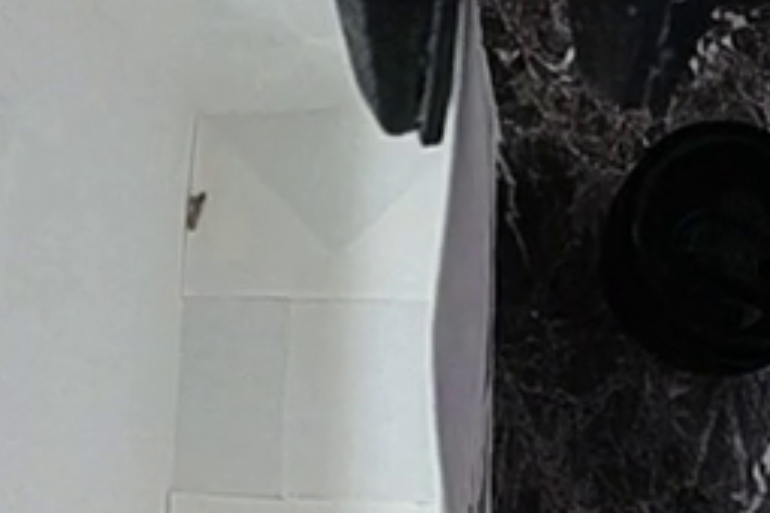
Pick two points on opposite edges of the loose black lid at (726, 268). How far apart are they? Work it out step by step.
True size ≈ 9.0 cm
Opposite edges: (726, 122), (726, 375)
Size in the image = 375 - 122 = 253 px
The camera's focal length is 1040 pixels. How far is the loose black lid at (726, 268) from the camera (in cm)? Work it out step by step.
Depth = focal length * true size / size in the image = 1040 * 9.0 / 253 = 37.0 cm
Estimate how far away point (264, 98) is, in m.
0.324
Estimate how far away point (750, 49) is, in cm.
42.5
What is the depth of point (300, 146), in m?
0.334
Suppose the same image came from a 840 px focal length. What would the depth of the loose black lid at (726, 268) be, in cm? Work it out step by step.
Depth = focal length * true size / size in the image = 840 * 9.0 / 253 = 29.9 cm
